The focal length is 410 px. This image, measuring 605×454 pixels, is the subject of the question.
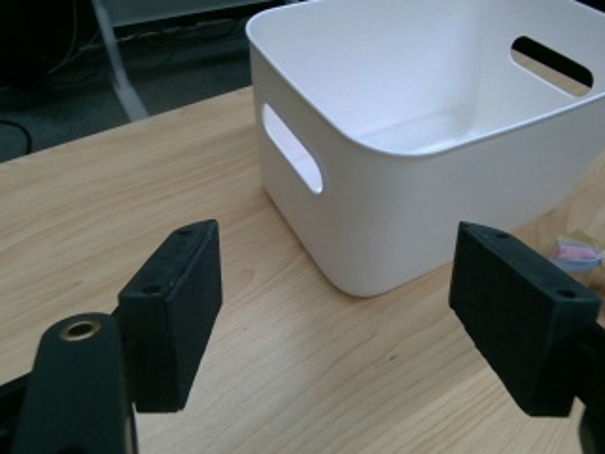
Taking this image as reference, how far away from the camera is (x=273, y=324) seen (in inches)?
11.53

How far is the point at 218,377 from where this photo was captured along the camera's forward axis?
26.7 centimetres

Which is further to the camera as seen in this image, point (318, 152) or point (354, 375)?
point (354, 375)

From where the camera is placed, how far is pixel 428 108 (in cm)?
44.1

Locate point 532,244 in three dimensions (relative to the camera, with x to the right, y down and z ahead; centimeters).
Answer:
(19.7, 1.5, 35.2)

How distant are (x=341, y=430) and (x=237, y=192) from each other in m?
0.218

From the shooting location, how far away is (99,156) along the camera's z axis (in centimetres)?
40.1

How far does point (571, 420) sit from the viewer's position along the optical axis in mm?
260

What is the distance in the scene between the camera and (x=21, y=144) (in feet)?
4.643

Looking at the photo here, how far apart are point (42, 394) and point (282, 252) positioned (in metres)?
0.284

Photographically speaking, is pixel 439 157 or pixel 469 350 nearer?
pixel 439 157

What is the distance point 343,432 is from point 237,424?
0.213 feet

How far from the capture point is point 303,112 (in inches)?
8.94

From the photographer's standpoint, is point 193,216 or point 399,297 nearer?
point 399,297

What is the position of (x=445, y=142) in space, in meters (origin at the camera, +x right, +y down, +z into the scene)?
(0.150, -0.088, 0.433)

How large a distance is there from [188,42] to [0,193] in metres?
1.831

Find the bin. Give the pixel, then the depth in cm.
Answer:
(426, 199), 22.3 cm

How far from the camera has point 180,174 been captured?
0.389m
